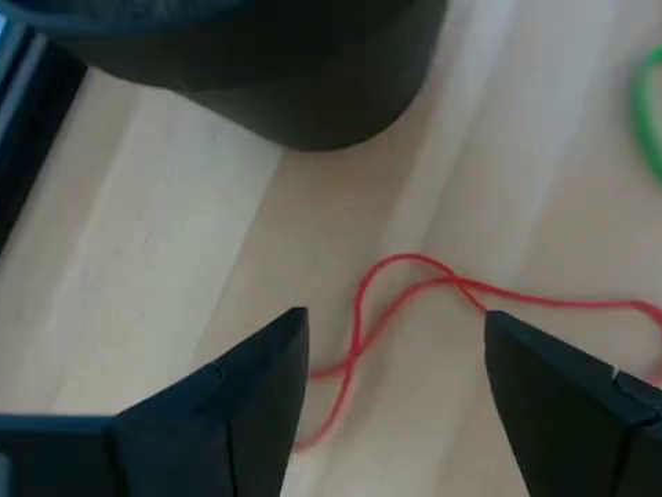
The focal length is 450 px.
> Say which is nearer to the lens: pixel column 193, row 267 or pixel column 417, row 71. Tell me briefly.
It looks like pixel column 417, row 71 is nearer.
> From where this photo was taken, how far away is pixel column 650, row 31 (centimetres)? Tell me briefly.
14.4 centimetres.
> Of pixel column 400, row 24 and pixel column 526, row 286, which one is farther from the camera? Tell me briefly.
It's pixel column 526, row 286.
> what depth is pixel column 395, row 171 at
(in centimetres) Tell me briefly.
Roughly 15.7 centimetres from the viewpoint.
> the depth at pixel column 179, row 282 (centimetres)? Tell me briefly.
Approximately 16.9 centimetres.
